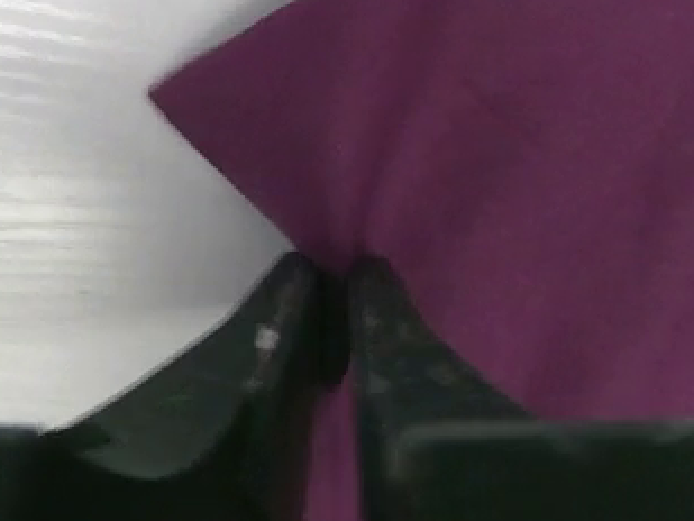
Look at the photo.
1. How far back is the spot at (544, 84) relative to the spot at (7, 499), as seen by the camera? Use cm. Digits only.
10.5
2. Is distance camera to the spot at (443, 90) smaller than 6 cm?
No.
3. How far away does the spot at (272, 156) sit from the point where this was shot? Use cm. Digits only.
13.8
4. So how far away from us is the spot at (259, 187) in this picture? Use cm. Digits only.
14.1
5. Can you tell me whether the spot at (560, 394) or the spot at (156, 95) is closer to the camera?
spot at (156, 95)
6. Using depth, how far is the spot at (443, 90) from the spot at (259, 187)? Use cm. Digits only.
3.3
